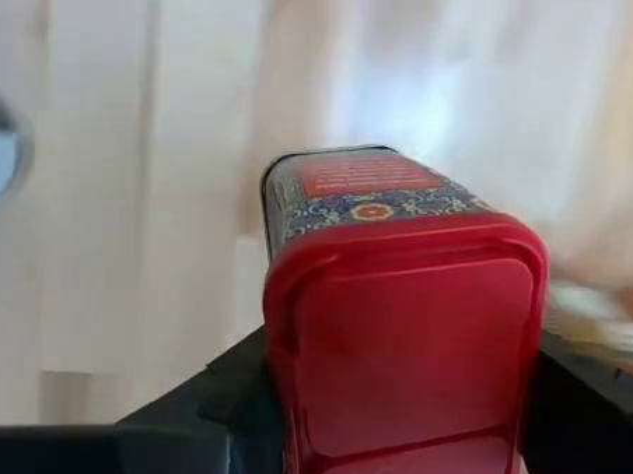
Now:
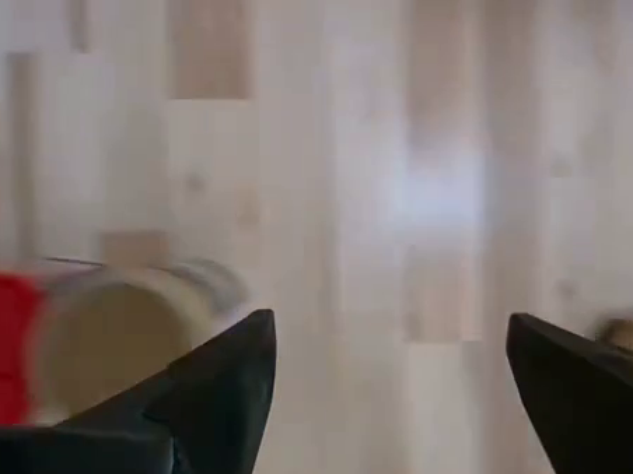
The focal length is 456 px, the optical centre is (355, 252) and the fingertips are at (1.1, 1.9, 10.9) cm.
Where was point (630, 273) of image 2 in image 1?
[517, 196]
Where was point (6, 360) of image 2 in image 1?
out of view
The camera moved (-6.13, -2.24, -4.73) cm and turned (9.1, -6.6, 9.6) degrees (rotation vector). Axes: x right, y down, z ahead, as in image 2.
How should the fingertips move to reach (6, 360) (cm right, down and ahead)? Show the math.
Same point in image 1: out of view, so can't triangulate
Depth: about 18.2 cm
Right of the camera: about -14.2 cm
Down from the camera: about 4.4 cm
Offset = (right, down, depth) - fingertips = (-14.2, 4.4, 18.2) - (1.1, 1.9, 10.9) = (-15.3, 2.5, 7.3) cm
Is that point where the fingertips would close? no
